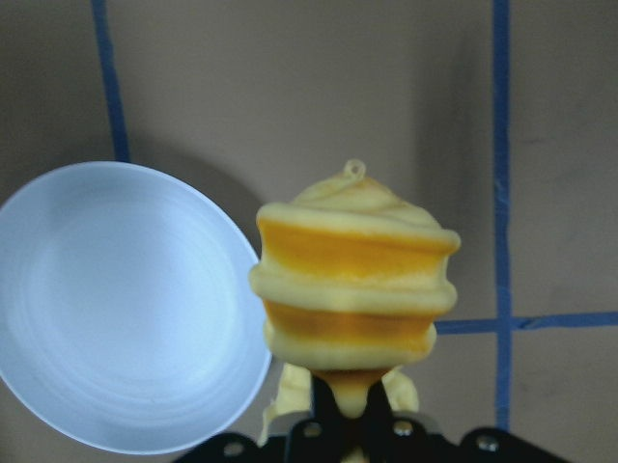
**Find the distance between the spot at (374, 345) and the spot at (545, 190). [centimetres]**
21.1 cm

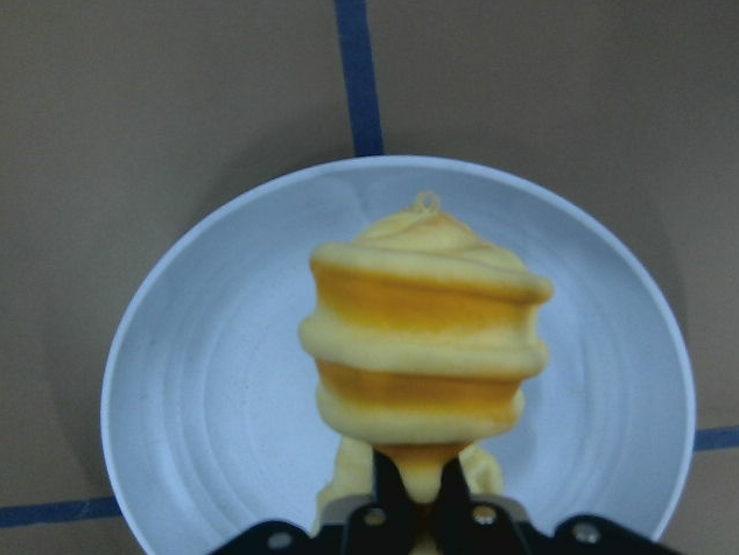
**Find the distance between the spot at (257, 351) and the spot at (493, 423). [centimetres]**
10.8 cm

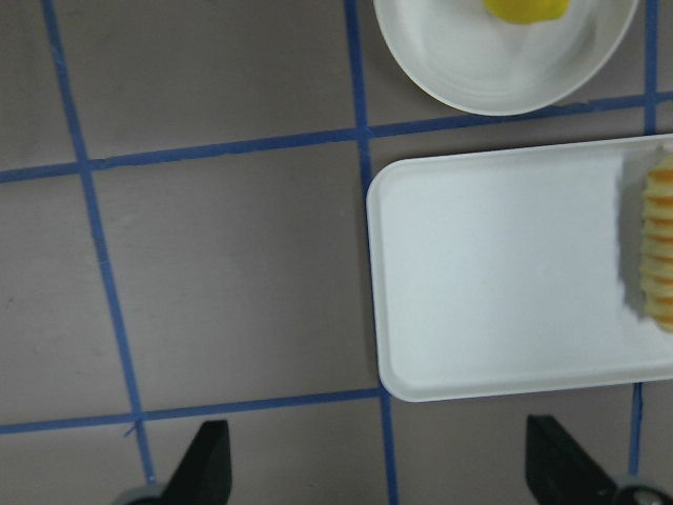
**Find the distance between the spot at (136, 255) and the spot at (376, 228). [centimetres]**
20.1 cm

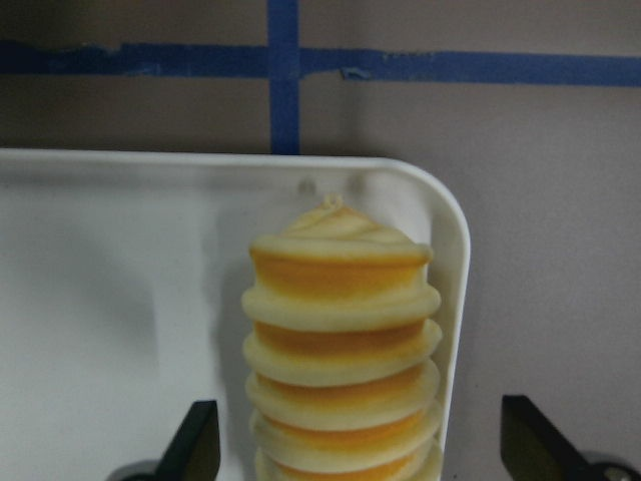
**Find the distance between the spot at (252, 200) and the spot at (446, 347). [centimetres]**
8.9 cm

